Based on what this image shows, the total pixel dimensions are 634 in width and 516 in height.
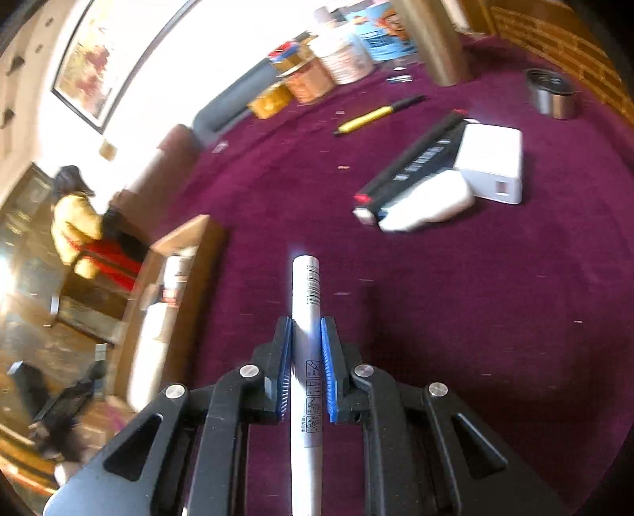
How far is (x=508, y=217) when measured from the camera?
115mm

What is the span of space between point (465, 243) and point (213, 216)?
35.1cm

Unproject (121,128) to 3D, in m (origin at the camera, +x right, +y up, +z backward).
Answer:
(-1.645, 1.195, -1.497)

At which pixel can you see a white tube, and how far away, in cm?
(305, 302), 11.8 cm

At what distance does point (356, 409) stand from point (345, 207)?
0.566 ft

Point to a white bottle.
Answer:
[428, 206]

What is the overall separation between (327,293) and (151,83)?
2081 millimetres

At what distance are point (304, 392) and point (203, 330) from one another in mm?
186

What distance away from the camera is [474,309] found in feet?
0.357

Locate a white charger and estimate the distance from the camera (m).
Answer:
[491, 167], 0.110 m

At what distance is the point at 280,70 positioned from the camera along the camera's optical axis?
343mm

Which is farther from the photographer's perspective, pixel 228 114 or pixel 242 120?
pixel 228 114

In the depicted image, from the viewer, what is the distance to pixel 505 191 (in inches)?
4.39

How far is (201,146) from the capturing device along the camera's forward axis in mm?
1494

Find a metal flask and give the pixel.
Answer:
(432, 40)

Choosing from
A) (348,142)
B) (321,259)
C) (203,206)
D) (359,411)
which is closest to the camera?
(359,411)

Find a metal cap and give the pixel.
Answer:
(551,95)

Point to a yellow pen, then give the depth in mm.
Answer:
[377, 115], 244 mm

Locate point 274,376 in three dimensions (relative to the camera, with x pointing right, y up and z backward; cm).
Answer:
(-0.9, -3.6, -7.1)

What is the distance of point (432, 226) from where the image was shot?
0.489 ft

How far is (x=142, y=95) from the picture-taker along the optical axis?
128.7cm

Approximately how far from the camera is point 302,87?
1.189 ft

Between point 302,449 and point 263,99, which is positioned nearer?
point 302,449
